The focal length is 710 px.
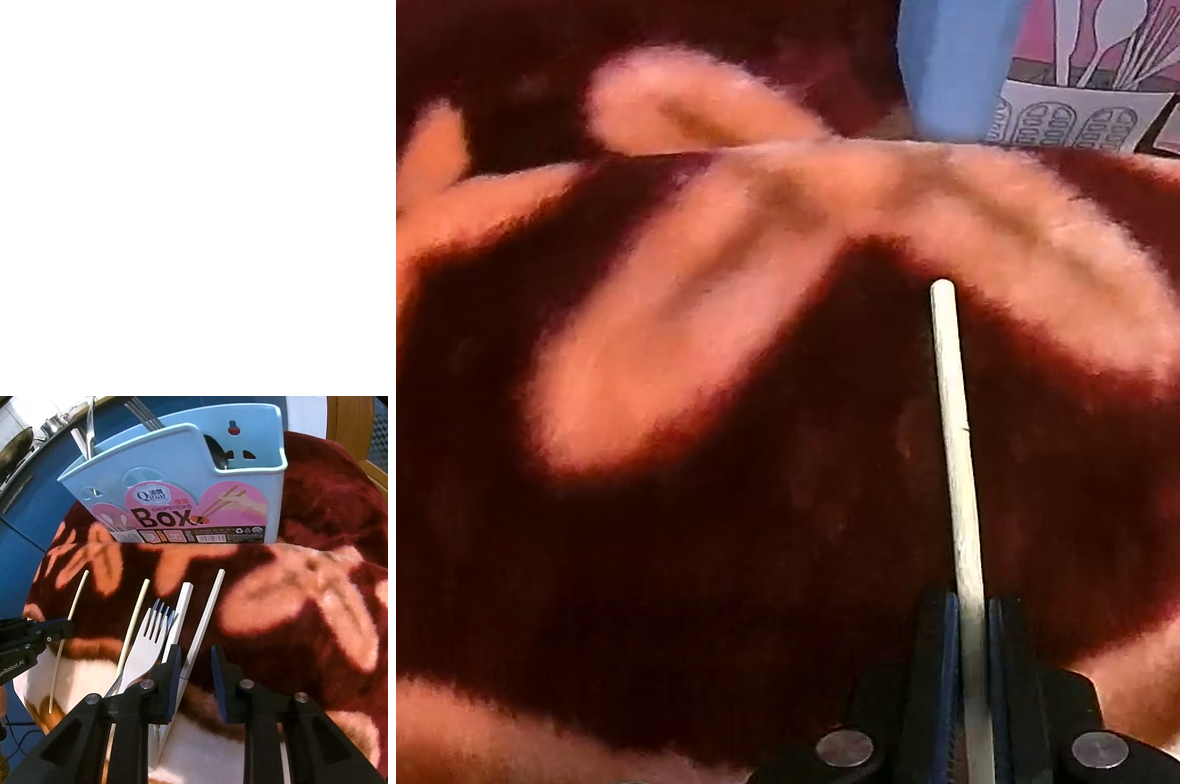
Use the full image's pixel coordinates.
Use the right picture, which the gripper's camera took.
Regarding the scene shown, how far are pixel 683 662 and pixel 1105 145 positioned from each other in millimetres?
152

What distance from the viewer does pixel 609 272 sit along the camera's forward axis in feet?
0.473

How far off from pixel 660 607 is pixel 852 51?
0.154 metres

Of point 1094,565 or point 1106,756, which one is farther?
point 1094,565

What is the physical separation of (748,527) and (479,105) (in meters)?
0.148

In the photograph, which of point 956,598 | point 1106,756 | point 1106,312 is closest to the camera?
point 1106,756

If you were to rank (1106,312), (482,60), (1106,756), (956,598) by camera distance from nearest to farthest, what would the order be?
1. (1106,756)
2. (956,598)
3. (1106,312)
4. (482,60)

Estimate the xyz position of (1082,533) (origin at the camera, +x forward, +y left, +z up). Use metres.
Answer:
(0.121, -0.054, -0.026)

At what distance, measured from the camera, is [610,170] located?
154mm

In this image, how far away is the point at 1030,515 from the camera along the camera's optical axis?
12.2cm

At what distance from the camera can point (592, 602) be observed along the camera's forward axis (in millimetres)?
122

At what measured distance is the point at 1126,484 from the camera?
0.123 metres

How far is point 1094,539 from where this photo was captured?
0.120 m

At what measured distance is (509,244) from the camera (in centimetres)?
14.8

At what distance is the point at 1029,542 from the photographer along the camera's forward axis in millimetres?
121

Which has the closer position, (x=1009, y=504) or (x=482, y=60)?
(x=1009, y=504)

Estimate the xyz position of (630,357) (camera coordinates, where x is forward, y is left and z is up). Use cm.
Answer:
(13.7, 3.1, 0.7)

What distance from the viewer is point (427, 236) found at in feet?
0.496

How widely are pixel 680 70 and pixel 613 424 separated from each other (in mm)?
108

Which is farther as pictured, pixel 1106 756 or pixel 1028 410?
pixel 1028 410

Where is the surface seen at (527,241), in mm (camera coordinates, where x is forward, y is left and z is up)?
(148, 60, 33)

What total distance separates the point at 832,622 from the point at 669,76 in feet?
0.490

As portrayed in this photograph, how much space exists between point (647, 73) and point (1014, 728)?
182 millimetres
